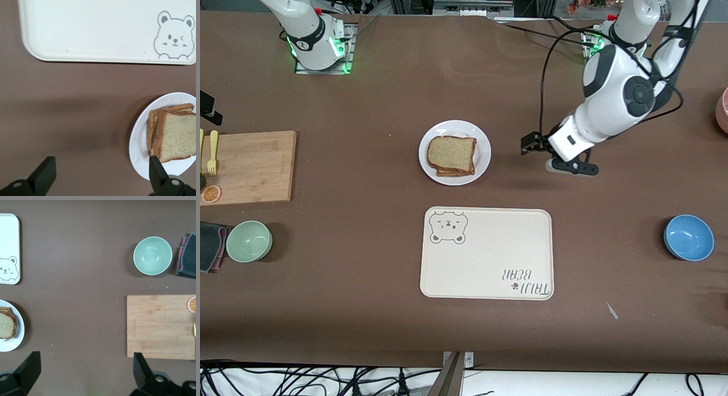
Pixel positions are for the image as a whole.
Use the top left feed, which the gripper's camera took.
remaining stroke from the jaw tips to the plate near (139, 143): 198 mm
required lateral move for the plate near (139, 143): right
